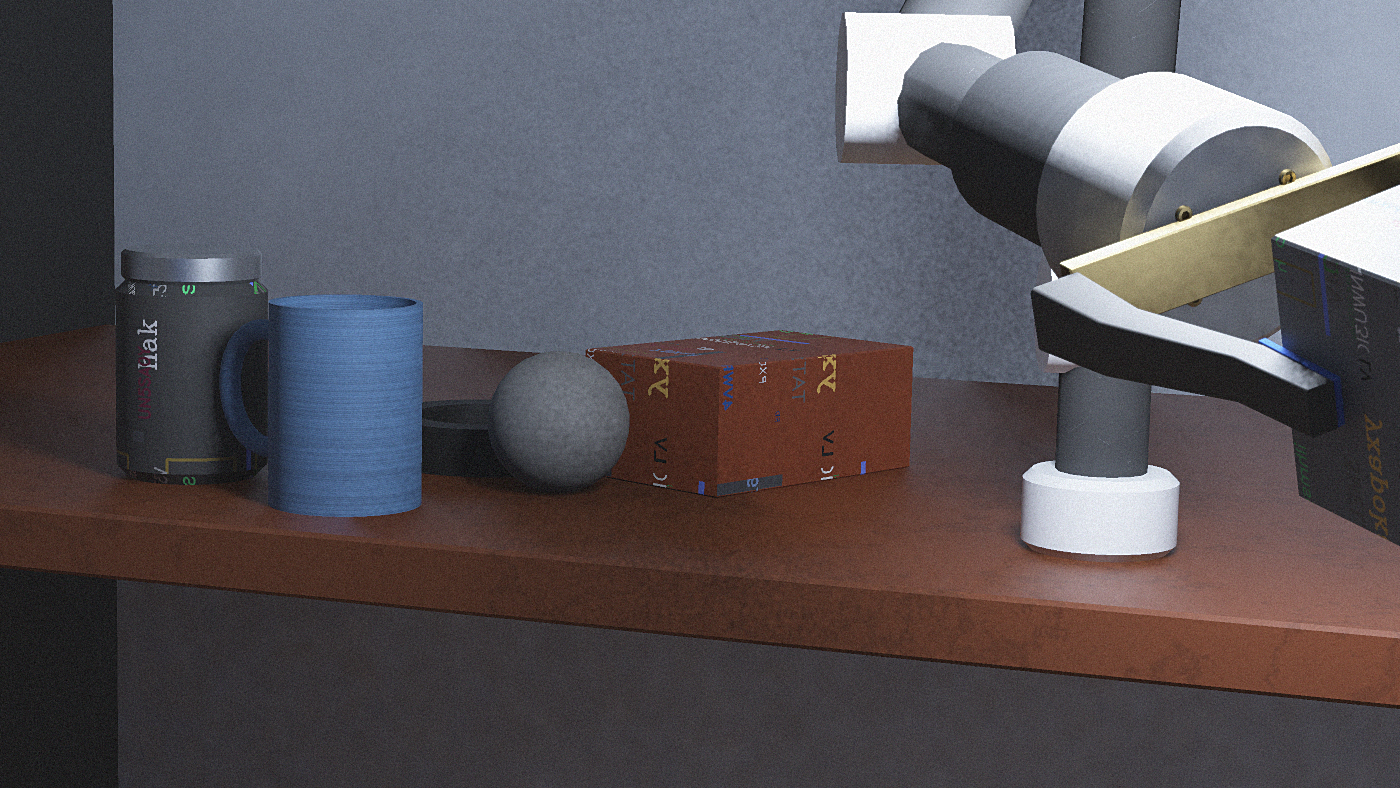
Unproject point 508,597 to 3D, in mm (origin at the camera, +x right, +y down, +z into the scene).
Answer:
(-82, 87, 1144)

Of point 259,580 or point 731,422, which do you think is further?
point 731,422

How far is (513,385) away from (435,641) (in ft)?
2.264

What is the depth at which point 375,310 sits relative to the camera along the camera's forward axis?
1204 mm

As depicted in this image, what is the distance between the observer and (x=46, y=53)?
1861 mm

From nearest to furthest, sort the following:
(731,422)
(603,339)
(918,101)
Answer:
(918,101)
(731,422)
(603,339)

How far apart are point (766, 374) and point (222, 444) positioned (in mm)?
264

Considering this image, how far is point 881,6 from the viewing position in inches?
69.17

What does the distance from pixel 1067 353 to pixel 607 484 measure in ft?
2.034

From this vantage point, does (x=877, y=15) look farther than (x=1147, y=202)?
Yes

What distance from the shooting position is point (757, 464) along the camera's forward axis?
4.267 ft

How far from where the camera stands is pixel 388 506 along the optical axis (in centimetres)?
122.0

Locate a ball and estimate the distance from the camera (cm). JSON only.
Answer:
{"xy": [558, 422], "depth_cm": 125.1}

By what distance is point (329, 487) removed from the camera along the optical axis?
1210mm

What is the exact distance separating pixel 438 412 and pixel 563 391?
166 millimetres

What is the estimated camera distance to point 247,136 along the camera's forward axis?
6.312ft

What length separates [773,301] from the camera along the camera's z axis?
5.925ft

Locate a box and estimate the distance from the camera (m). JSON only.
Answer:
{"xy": [760, 410], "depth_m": 1.298}

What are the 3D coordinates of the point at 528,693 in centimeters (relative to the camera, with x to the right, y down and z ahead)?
(-12.2, 21.3, 190.2)
